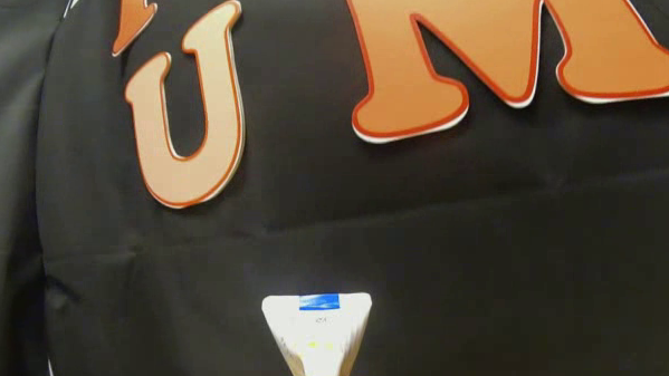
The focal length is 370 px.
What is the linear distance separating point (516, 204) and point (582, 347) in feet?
0.61

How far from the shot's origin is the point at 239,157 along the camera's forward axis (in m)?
0.44

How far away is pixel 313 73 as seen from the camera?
386 mm

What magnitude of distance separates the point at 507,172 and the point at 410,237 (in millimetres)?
120

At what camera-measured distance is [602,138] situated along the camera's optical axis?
0.26 meters

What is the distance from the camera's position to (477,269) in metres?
0.32

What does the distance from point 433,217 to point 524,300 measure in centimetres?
13.2

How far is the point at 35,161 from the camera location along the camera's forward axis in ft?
1.92

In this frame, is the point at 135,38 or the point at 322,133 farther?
the point at 135,38

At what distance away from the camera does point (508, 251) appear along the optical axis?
11.98 inches

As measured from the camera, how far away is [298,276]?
1.332 feet

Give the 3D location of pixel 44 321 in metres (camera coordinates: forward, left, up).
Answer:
(0.525, 0.628, -0.303)

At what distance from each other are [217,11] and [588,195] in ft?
1.76

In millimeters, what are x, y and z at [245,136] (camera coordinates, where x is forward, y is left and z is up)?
(434, 111, 75)

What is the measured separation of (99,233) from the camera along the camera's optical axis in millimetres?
570

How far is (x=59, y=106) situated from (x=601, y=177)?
94.8 cm

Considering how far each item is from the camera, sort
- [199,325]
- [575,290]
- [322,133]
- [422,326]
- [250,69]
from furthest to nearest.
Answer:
1. [199,325]
2. [250,69]
3. [322,133]
4. [422,326]
5. [575,290]

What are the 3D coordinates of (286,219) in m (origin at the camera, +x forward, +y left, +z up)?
(0.411, 0.056, -0.041)

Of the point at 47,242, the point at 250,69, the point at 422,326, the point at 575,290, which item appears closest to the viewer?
the point at 575,290

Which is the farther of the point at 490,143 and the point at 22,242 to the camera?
the point at 22,242

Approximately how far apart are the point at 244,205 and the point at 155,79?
0.31 m

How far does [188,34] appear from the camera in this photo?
0.48 meters
